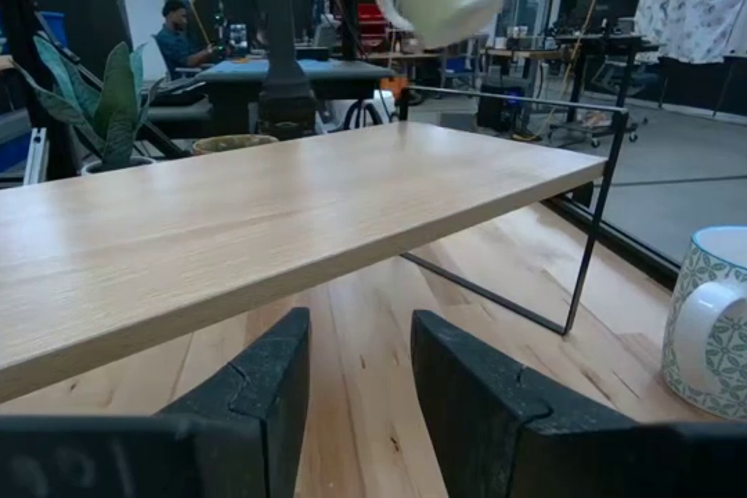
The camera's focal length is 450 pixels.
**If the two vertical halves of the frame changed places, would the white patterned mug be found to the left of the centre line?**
Yes.

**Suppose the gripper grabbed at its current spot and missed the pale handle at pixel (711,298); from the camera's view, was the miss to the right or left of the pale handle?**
Left.

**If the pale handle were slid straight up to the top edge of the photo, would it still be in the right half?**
Yes.

